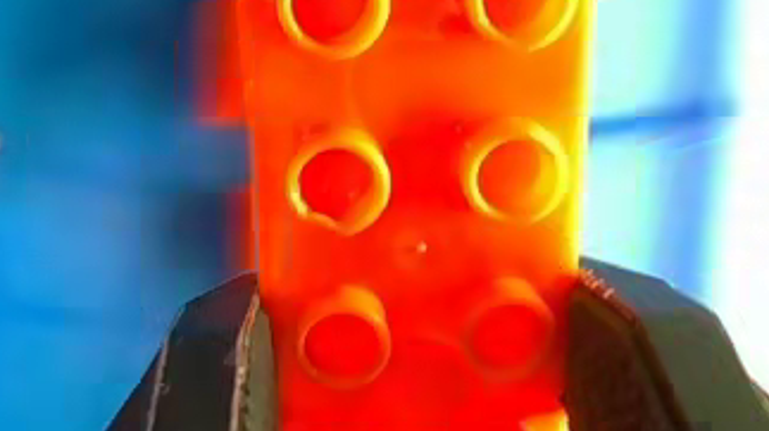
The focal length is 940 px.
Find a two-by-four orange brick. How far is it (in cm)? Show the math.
Location: (413, 27)
Opposite edges: (256, 211), (579, 202)
Span in pixels = sqrt((579 - 256)^2 + (211 - 202)^2) = 323 px
Real span ≈ 3.1 cm
Depth = focal length * real span / span in pixels = 940 * 3.1 / 323 = 9.0 cm
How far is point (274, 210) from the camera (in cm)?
8.9
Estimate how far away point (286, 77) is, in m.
0.09
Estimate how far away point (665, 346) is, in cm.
7.2
